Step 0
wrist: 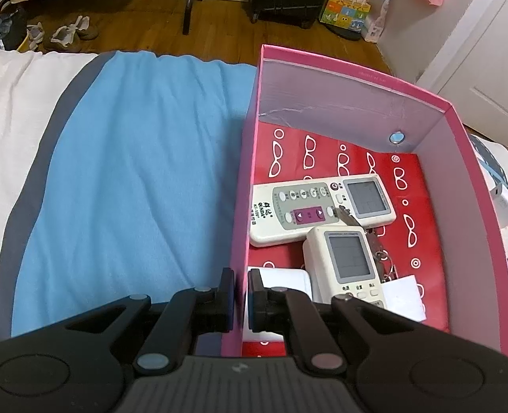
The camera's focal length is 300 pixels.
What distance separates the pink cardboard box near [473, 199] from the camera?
~21.3 centimeters
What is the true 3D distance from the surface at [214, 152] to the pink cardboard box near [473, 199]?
~24.8 centimeters
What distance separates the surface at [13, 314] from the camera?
~16.3 centimeters
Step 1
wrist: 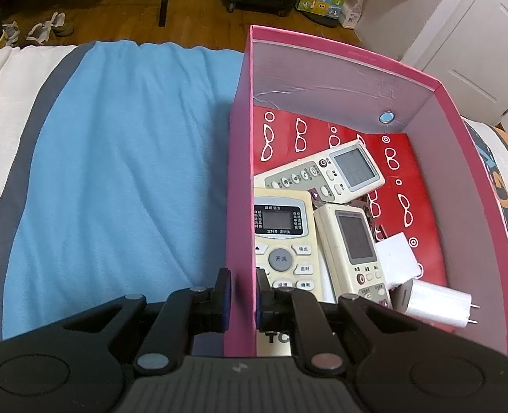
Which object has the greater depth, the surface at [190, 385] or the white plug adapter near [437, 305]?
the white plug adapter near [437, 305]
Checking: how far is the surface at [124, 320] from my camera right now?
~7.3 centimeters
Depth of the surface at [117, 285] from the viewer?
~18.8 centimeters
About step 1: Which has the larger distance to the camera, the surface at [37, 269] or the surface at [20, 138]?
the surface at [20, 138]
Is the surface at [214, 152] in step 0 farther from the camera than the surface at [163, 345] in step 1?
yes
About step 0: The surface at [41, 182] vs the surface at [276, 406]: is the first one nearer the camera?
no
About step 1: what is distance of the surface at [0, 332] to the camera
~14.1 centimeters
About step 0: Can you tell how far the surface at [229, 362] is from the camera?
~6.0 centimeters
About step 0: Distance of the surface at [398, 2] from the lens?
~116.6 centimeters
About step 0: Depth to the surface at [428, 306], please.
~22.2 centimeters
